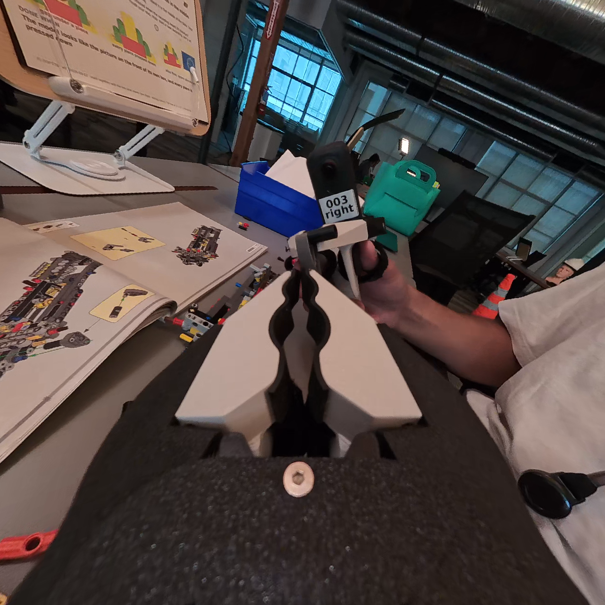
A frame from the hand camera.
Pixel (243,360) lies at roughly 8.1 centimeters from the camera.
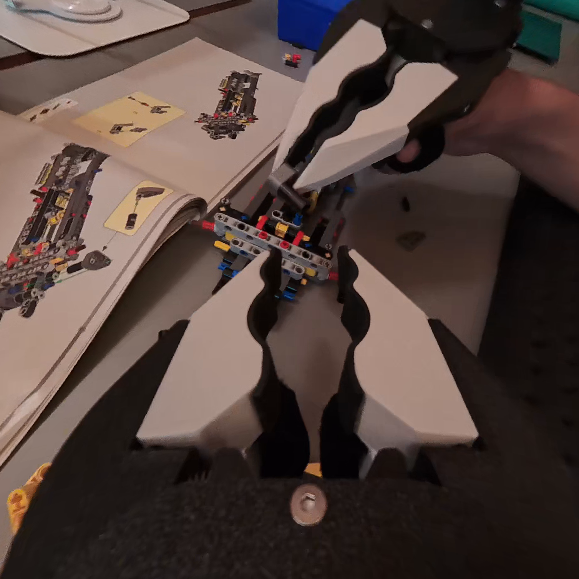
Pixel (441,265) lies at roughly 25.7 centimeters from the camera.
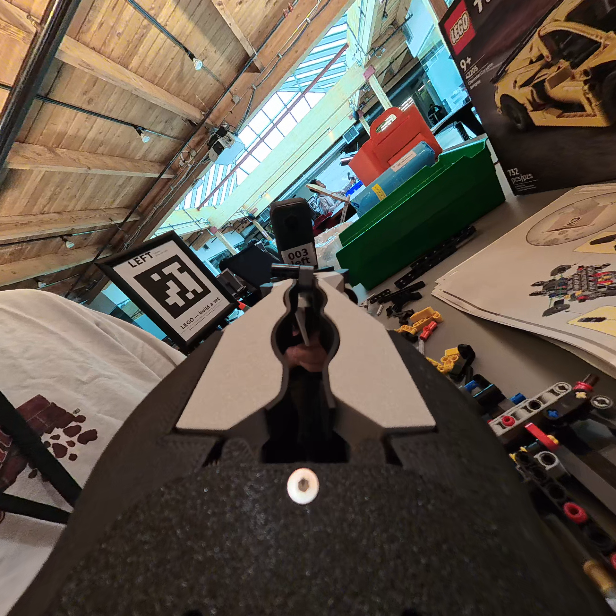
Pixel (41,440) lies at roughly 23.2 centimeters from the camera.
